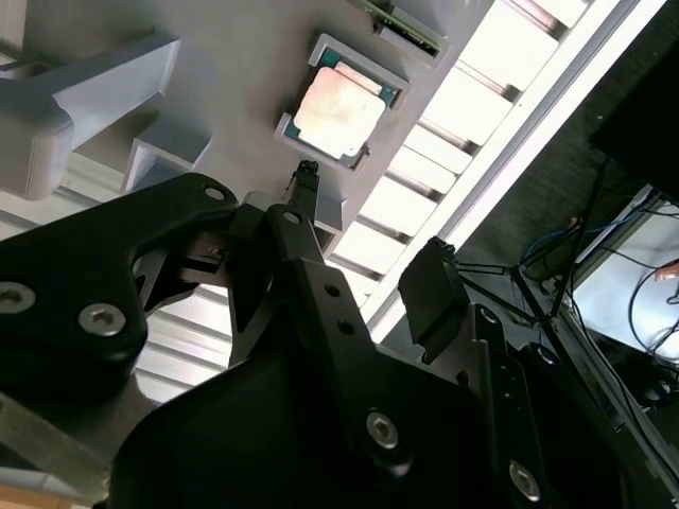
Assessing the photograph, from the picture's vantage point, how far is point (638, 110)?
102.9 centimetres

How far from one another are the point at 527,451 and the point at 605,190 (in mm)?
1363

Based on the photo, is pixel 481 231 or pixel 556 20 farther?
pixel 481 231

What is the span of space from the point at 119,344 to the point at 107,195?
267mm

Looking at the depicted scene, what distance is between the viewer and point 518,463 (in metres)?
0.07

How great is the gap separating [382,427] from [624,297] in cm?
150.0

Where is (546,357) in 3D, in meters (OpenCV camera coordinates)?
(0.055, 0.028, 0.110)

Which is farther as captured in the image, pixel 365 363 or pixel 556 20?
pixel 556 20

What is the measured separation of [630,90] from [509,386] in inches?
50.58

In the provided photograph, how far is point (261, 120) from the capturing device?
0.845 feet

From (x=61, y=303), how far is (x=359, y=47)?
0.714 ft

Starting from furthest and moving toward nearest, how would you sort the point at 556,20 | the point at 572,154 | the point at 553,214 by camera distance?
the point at 553,214 → the point at 572,154 → the point at 556,20

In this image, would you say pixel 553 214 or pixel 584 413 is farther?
pixel 553 214

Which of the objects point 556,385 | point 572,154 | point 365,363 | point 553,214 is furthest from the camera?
point 553,214

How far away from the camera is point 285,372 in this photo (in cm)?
7.3

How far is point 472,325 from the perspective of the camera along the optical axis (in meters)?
0.11

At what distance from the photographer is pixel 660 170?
3.036 feet

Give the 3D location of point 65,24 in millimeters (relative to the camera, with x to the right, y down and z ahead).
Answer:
(-149, -125, 228)

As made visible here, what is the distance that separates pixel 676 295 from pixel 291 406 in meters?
1.61

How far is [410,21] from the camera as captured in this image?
0.21 meters

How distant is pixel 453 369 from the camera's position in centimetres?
10.3

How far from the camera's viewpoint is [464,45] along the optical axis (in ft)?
0.77

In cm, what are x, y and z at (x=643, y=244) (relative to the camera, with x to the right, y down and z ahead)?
(85.7, -2.3, 116.6)
